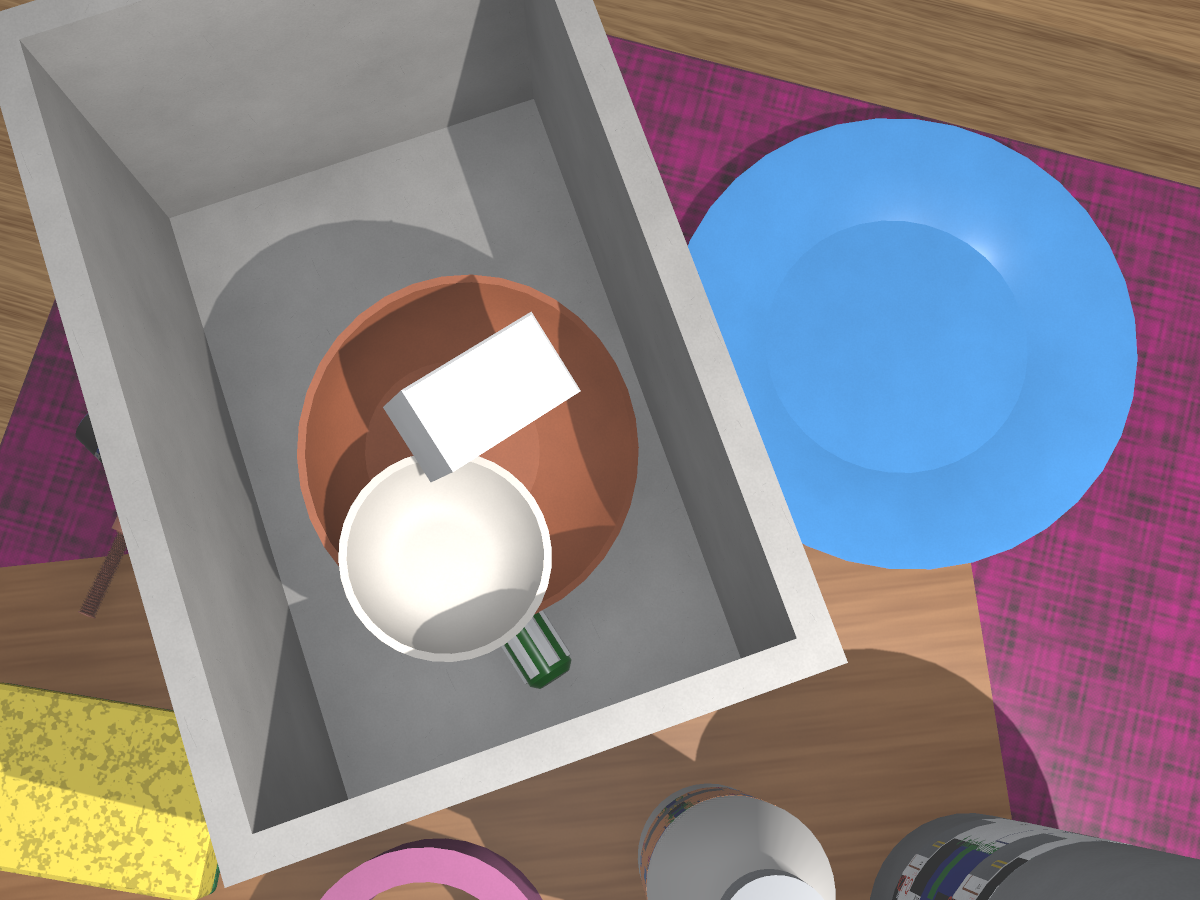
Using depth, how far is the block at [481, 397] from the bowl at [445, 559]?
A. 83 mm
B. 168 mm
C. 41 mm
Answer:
A.
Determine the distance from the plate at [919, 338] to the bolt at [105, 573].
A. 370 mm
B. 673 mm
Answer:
A.
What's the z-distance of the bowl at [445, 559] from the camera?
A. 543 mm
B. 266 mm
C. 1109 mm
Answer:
A.
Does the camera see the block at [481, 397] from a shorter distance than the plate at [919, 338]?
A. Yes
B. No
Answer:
A.
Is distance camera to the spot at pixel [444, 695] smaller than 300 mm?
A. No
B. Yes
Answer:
A.
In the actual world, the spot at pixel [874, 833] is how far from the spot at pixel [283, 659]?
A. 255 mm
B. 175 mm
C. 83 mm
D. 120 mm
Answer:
A.
